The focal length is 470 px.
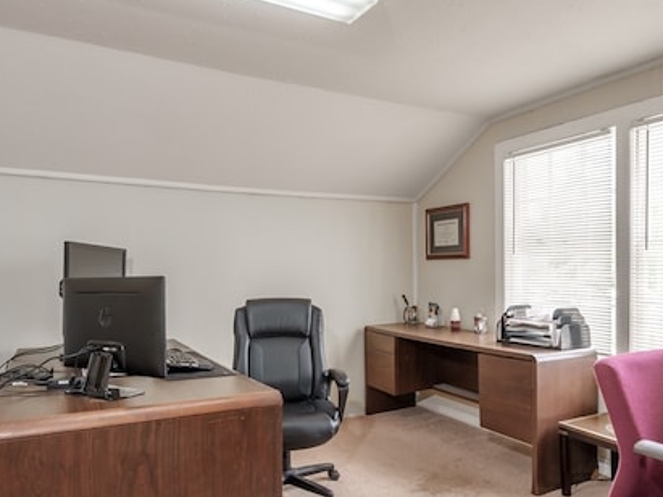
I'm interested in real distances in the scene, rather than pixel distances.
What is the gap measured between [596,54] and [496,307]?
185 centimetres

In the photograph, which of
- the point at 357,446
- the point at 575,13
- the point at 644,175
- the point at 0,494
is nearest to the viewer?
the point at 0,494

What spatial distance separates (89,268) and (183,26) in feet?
4.29

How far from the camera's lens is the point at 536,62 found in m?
2.72

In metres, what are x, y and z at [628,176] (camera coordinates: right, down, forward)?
(1.77, -0.43, 2.84)

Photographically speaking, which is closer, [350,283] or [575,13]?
[575,13]

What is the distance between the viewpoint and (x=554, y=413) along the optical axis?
2.70m

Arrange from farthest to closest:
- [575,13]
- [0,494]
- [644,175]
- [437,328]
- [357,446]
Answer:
[437,328], [357,446], [644,175], [575,13], [0,494]

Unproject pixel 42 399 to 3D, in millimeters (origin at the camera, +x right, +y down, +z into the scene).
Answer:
(-987, 516, 1573)

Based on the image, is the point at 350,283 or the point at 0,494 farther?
the point at 350,283

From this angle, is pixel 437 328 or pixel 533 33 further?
pixel 437 328

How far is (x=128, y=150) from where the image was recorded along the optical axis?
3.10 m

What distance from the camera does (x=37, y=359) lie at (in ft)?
8.21

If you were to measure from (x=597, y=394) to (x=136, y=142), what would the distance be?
333cm

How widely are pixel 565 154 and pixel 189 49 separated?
2.49 m

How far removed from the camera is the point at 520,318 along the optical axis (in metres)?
3.06

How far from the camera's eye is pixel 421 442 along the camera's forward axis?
11.3 ft

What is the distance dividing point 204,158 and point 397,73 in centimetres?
145

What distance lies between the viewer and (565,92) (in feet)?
10.5

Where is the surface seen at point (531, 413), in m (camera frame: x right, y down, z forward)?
(1.13, 0.94, 2.66)

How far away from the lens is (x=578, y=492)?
2.67 metres

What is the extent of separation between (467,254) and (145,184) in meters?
2.57

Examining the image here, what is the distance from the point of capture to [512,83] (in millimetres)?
3031
